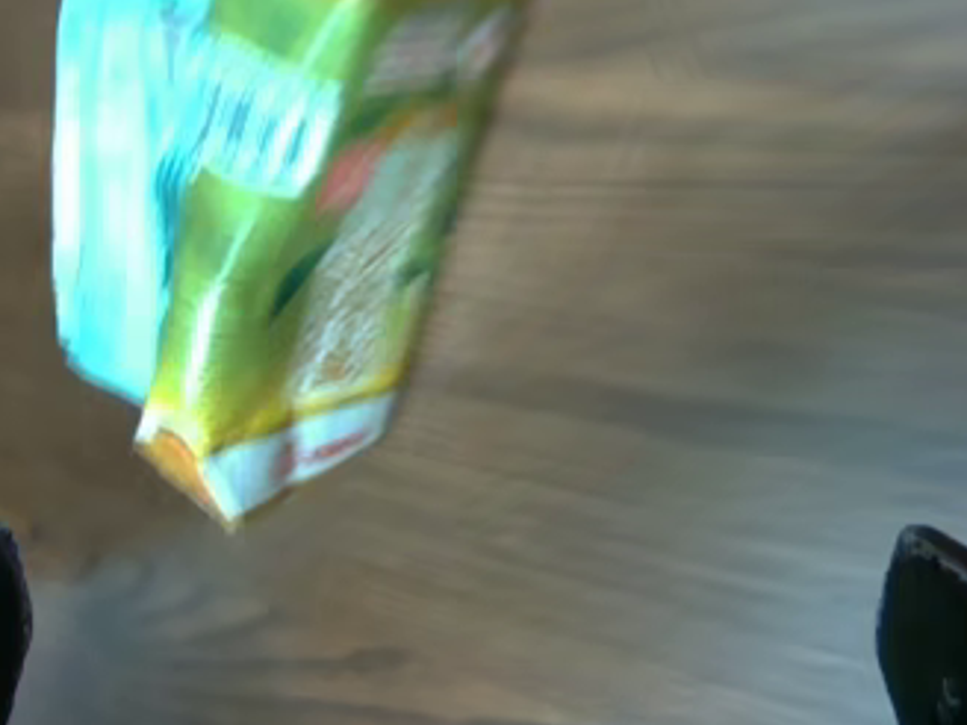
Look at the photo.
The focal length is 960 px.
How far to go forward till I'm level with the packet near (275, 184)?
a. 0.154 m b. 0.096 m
b. 0.096 m
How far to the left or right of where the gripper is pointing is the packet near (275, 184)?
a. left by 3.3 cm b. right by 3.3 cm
a. left by 3.3 cm
